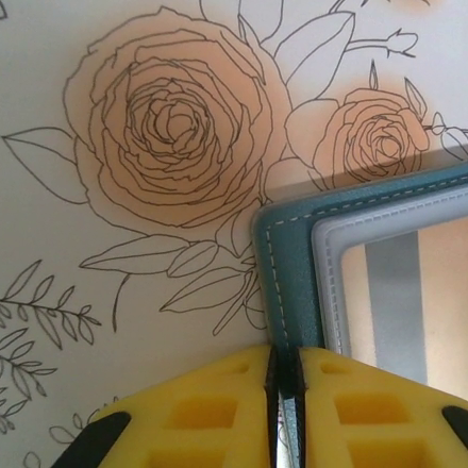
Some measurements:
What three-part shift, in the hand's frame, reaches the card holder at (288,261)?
Right by 0.000 m, then up by 0.025 m, then forward by 0.004 m
